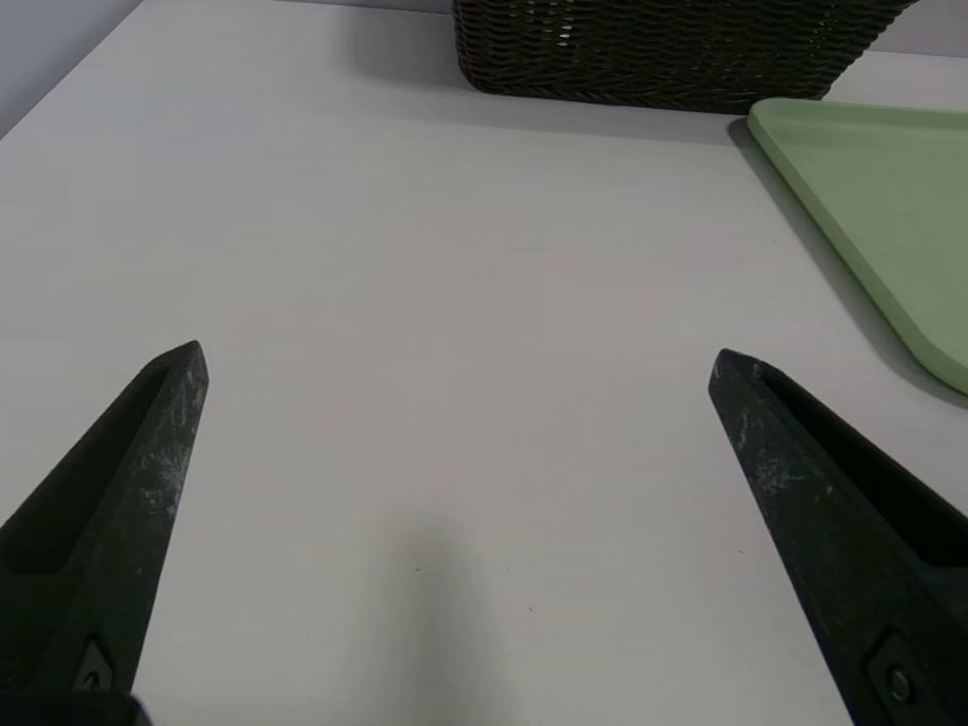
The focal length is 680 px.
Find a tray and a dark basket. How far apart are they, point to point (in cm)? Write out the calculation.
Tray: pixel (947, 212), depth ≈ 36.3 cm
Dark basket: pixel (661, 53), depth ≈ 40.6 cm
Offset in the image plane ≈ 17.4 cm
Depth offset = 40.6 - 36.3 = 4.3 cm
Total distance = √(offset in the image plane² + depth offset²) = √(17.4² + 4.3²) = 17.9 cm
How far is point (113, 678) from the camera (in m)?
0.08
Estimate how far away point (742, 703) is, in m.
0.17
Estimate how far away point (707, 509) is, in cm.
21.8
